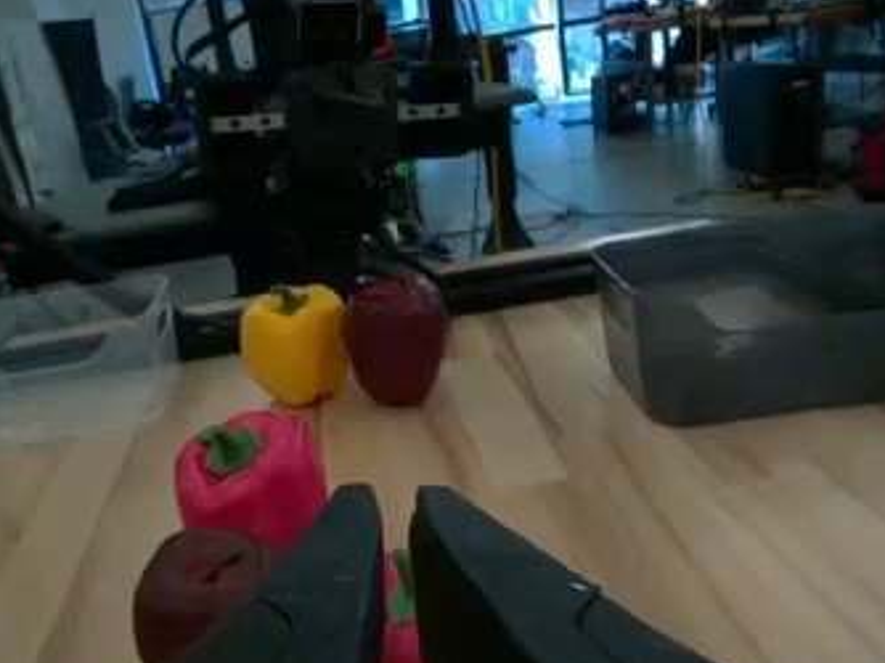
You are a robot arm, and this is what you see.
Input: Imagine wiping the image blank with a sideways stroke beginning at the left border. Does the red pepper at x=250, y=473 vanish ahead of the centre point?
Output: Yes.
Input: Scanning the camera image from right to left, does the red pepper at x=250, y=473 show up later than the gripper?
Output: Yes.
